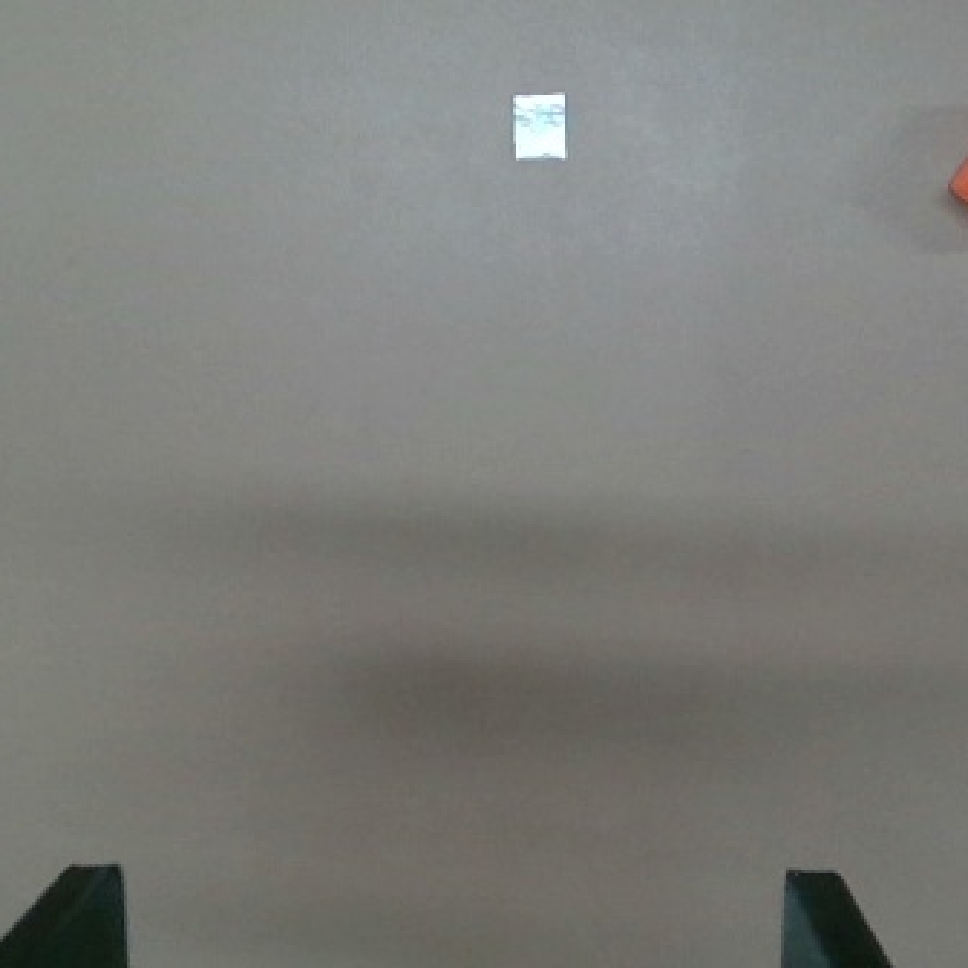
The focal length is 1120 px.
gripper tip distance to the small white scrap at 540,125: 42.8 centimetres
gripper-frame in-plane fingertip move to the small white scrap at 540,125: right by 1.6 centimetres, up by 19.4 centimetres
